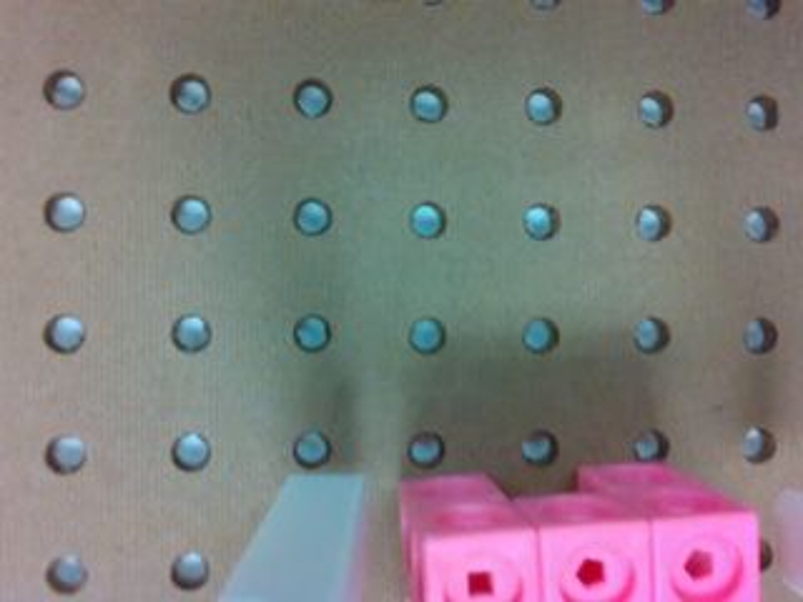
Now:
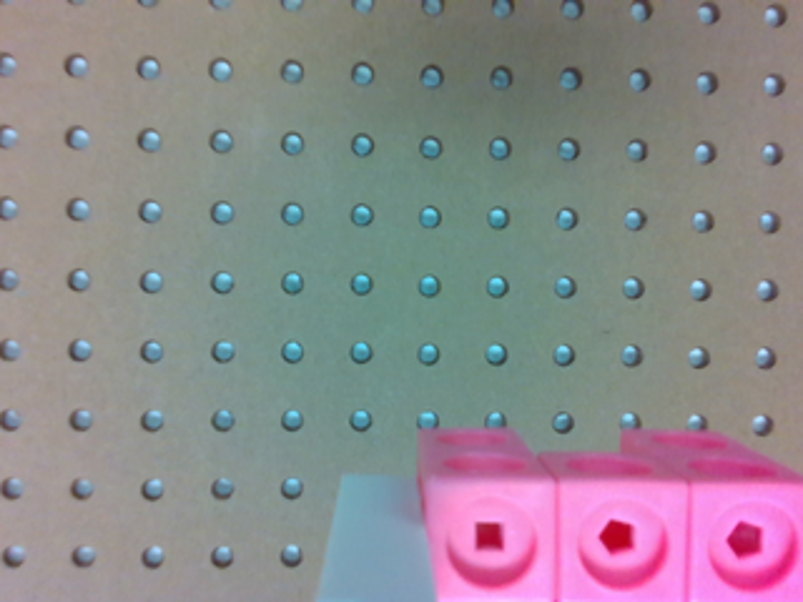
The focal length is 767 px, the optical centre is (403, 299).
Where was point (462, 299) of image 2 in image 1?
[483, 357]
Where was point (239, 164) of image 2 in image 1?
[94, 126]
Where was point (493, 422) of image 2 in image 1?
hidden
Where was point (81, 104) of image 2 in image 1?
out of view
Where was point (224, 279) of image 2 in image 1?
[69, 328]
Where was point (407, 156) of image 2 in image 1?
[389, 116]
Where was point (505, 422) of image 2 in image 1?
hidden
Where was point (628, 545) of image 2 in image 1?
moved
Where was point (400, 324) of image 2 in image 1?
[378, 402]
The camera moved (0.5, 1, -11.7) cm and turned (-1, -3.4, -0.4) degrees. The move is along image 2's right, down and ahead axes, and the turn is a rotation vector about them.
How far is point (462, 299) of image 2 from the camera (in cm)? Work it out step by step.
Match in image 1: (483, 357)
Lens distortion: small
With the camera's turn undone = (483, 357) rotated by (1, 3.4, 0.4) degrees = (529, 345)
Disparity in x = 529 - 462 = 67 px
Pixels from centre = 529 - 403 = 126 px
Depth = (focal length * move right - pixels from centre * move ahead) / disparity = (767 * 0.5 - 126 * (-11.7)) / 67 = (383.5 - (-1474.2)) / 67 = 1857.7 / 67 = 27.7 cm
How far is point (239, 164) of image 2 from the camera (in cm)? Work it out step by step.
Match in image 1: (94, 126)
Lens distortion: small
With the camera's turn undone = (94, 126) rotated by (1, 3.4, 0.4) degrees = (146, 114)
Disparity in x = 146 - 239 = -93 px
Pixels from centre = 146 - 403 = -257 px
Depth = (focal length * move right - pixels from centre * move ahead) / disparity = (767 * 0.5 - (-257) * (-11.7)) / (-93) = (383.5 - 3006.9) / (-93) = -2623.4 / (-93) = 28.2 cm
